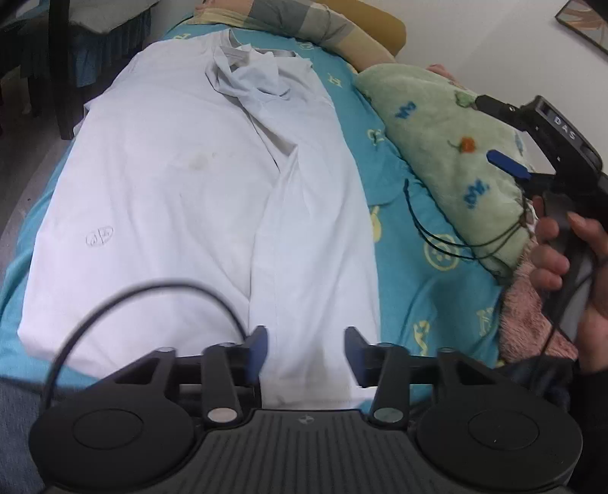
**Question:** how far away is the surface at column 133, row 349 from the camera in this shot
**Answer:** 199 mm from the camera.

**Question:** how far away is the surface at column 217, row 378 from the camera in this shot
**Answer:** 78 mm from the camera.

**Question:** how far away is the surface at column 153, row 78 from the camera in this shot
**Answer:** 358 mm from the camera.

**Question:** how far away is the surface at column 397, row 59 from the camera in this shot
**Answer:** 1043 mm from the camera.

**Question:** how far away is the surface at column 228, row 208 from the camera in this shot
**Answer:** 302 mm from the camera.

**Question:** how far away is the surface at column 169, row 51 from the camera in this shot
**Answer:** 398 mm from the camera.

